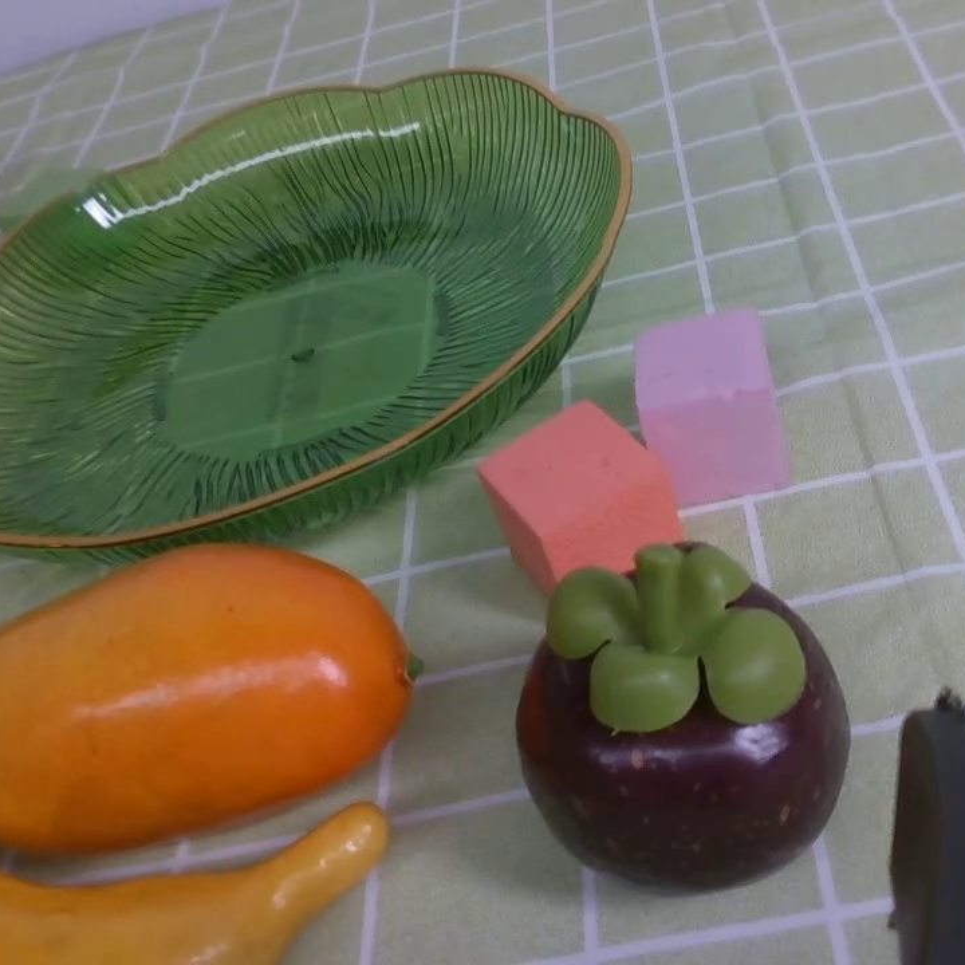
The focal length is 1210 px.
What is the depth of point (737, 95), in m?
0.49
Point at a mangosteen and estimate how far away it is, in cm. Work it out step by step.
Position in the image: (678, 712)
Edges: (627, 574), (733, 885)
Size in the image = sqrt((733 - 627)^2 + (885 - 574)^2) = 329 px
True size: about 6.0 cm
Depth = focal length * true size / size in the image = 1210 * 6.0 / 329 = 22.1 cm
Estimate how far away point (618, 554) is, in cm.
29.8
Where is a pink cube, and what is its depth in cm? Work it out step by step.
Position in the image: (702, 366)
Edges: (691, 319), (725, 497)
Size in the image = sqrt((725 - 691)^2 + (497 - 319)^2) = 181 px
True size: about 4.8 cm
Depth = focal length * true size / size in the image = 1210 * 4.8 / 181 = 32.1 cm
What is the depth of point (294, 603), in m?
0.27
